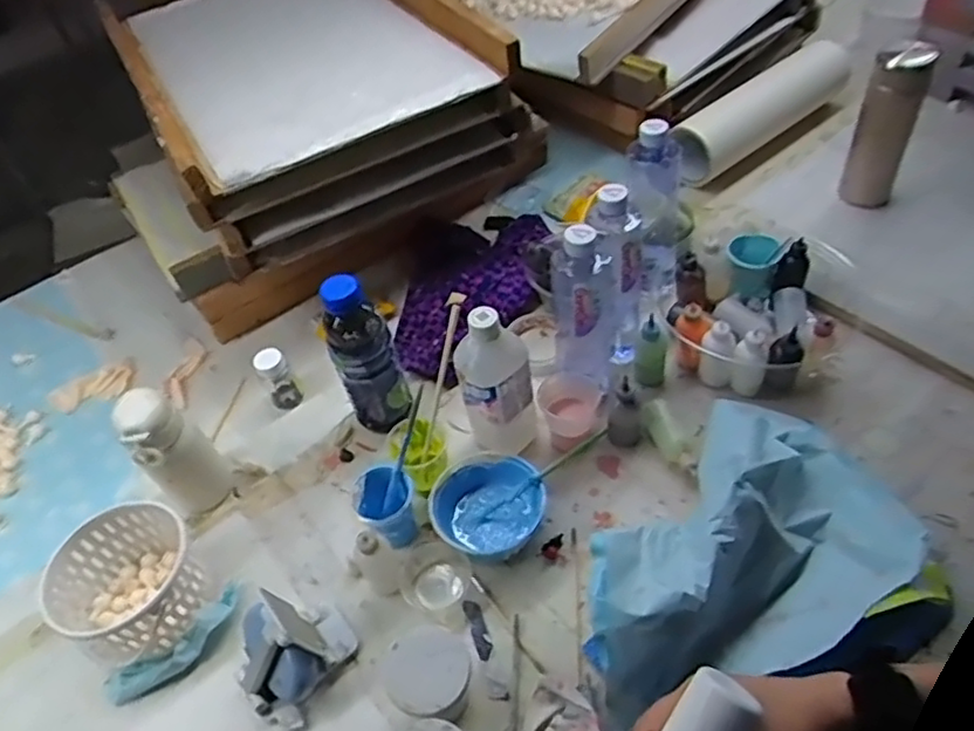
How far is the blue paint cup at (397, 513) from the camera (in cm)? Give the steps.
Edge pixels: (393, 464), (393, 548)
True size ≈ 8.9 cm
Size in the image = 548 − 464 = 84 px
Focal length ≈ 710 px
Distance = focal length × true size / size in the image = 710 × 8.9 / 84 = 75.2 cm
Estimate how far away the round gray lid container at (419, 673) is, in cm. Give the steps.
Edge pixels: (424, 626), (424, 717)
True size ≈ 8.1 cm
Size in the image = 717 − 626 = 91 px
Distance = focal length × true size / size in the image = 710 × 8.1 / 91 = 63.2 cm
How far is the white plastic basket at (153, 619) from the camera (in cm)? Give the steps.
Edge pixels: (178, 513), (71, 641)
True size ≈ 16.7 cm
Size in the image = √((178 − 71)² + (641 − 513)²) = 167 px
Distance = focal length × true size / size in the image = 710 × 16.7 / 167 = 71.0 cm
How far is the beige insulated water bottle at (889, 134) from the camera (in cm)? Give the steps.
Edge pixels: (915, 40), (861, 208)
True size ≈ 25.4 cm
Size in the image = √((915 − 861)² + (208 − 40)²) = 176 px
Distance = focal length × true size / size in the image = 710 × 25.4 / 176 = 102.5 cm
